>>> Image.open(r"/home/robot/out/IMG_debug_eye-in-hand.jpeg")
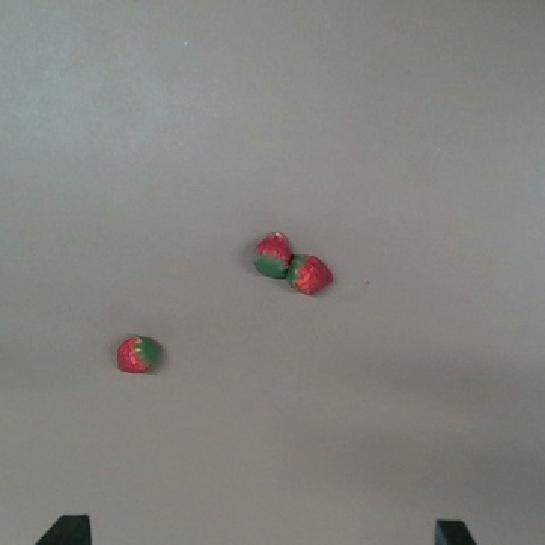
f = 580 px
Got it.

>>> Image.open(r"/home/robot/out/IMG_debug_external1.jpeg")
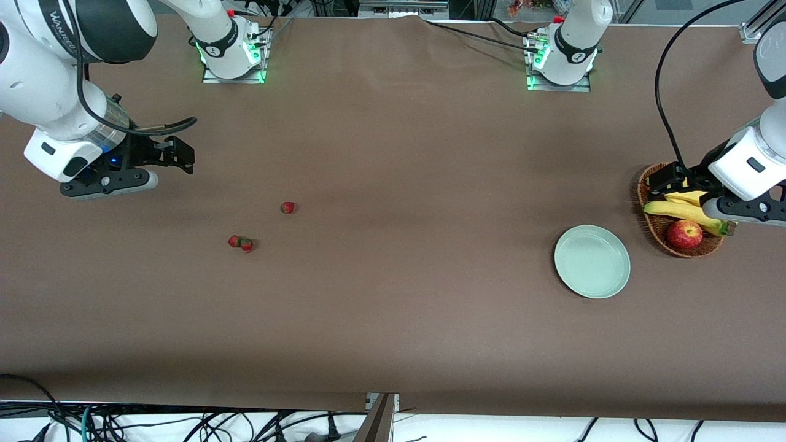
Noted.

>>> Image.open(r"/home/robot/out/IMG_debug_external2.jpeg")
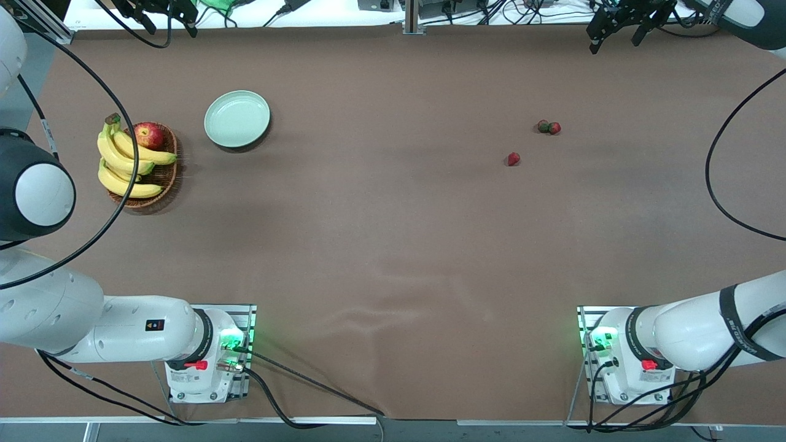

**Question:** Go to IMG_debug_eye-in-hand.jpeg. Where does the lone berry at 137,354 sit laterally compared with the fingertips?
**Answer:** left 12.9 centimetres

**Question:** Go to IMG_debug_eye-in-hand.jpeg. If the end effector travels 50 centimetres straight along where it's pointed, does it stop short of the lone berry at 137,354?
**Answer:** no

